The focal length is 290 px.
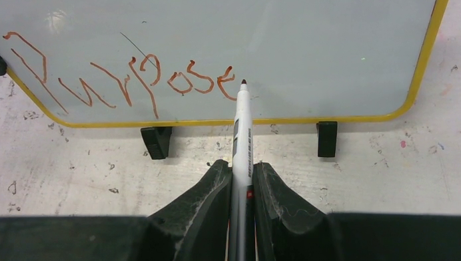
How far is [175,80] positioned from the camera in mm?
212

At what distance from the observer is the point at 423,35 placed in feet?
0.48

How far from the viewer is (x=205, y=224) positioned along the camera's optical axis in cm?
6.7

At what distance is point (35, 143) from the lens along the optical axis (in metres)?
0.32

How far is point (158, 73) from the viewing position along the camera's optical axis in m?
0.21

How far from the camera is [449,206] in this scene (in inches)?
7.38

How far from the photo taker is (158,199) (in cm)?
25.7

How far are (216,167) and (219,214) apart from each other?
0.144 feet

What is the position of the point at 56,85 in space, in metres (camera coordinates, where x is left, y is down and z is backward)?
(0.138, -0.036, -0.236)

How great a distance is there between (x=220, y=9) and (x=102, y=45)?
90mm

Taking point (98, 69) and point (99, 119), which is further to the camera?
point (99, 119)

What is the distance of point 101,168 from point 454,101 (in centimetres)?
30.8

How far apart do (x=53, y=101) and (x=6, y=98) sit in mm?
154

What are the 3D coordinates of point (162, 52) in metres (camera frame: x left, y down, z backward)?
(0.045, -0.052, -0.196)

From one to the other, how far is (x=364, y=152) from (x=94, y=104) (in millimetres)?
222

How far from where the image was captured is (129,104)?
0.24 metres

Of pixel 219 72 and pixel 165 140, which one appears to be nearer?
pixel 219 72

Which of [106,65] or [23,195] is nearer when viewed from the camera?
[106,65]

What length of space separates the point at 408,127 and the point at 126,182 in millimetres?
243

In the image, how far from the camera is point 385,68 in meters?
0.16

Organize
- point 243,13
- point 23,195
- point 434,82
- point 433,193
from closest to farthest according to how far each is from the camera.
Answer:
1. point 243,13
2. point 433,193
3. point 434,82
4. point 23,195

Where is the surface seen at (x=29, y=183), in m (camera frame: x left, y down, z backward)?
(0.205, 0.055, -0.305)

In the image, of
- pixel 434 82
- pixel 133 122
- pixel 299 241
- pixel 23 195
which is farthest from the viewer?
pixel 23 195
